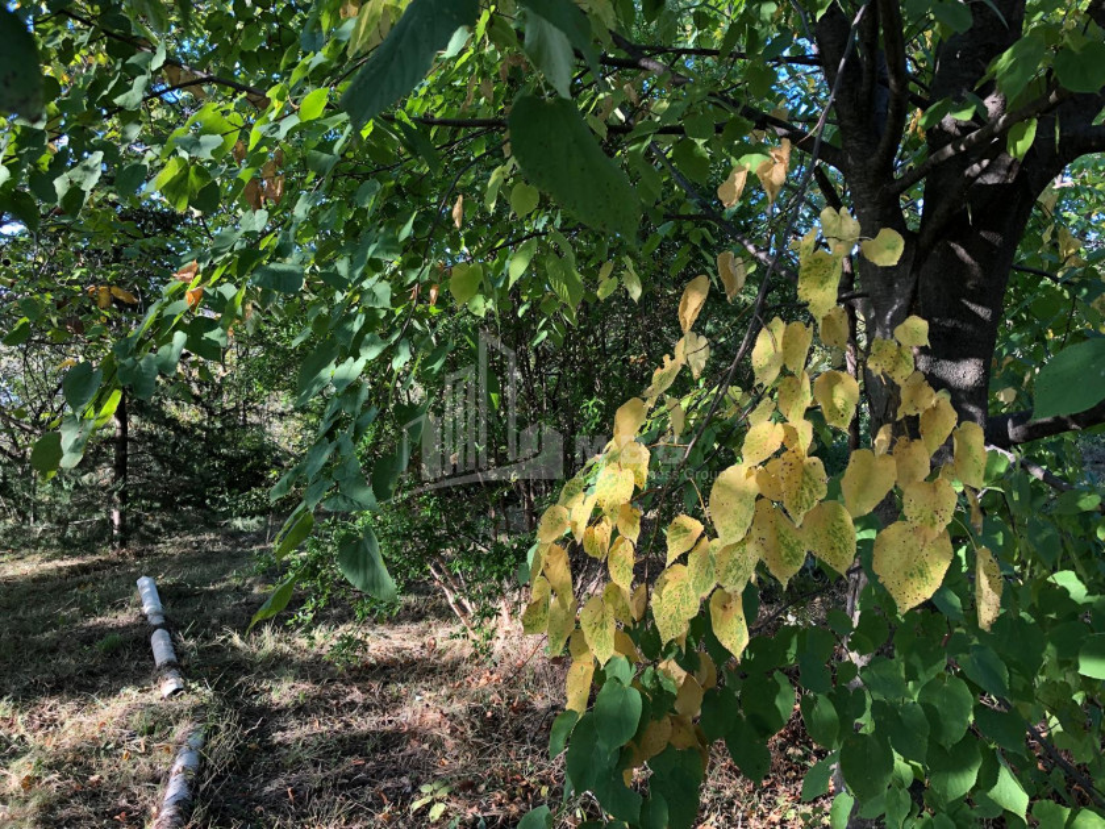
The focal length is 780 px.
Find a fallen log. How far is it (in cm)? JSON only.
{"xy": [161, 640], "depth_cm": 421.2}
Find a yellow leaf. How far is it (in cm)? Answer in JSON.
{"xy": [910, 563], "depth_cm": 80.2}
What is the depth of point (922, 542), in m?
0.798
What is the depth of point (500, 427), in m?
4.032
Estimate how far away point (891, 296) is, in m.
1.594
